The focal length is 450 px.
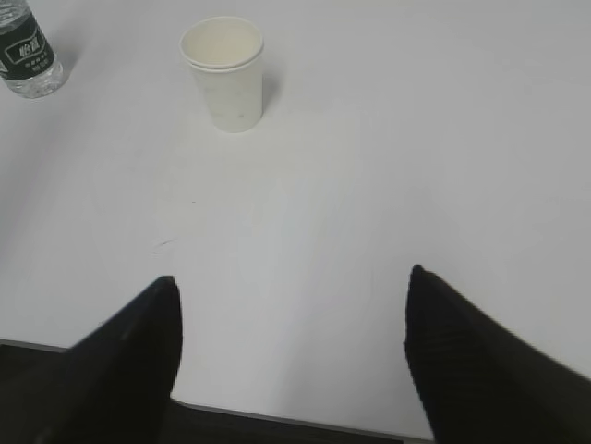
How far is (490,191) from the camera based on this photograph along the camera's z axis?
405mm

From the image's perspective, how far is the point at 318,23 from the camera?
56.3 cm

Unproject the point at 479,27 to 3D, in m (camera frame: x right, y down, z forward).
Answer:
(0.217, -0.212, 0.545)

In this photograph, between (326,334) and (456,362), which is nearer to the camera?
(456,362)

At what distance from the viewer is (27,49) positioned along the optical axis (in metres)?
0.458

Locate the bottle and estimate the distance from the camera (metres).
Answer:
[29, 55], 0.461 metres

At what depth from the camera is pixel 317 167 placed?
42.8 cm

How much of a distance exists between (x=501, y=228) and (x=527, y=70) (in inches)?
8.51

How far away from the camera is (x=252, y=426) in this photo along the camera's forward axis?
0.301 m

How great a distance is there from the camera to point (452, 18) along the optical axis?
557 millimetres

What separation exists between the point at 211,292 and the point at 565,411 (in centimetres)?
31.4

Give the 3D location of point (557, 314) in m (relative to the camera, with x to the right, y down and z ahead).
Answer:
(0.192, 0.080, 0.338)

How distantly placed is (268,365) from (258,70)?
0.251 meters

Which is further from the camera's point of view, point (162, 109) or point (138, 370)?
point (162, 109)

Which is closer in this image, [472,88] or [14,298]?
[14,298]

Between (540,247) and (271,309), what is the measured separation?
22.3 cm

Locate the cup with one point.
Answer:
(224, 71)

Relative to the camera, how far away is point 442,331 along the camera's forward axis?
0.329 feet

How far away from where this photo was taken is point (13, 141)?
18.17 inches
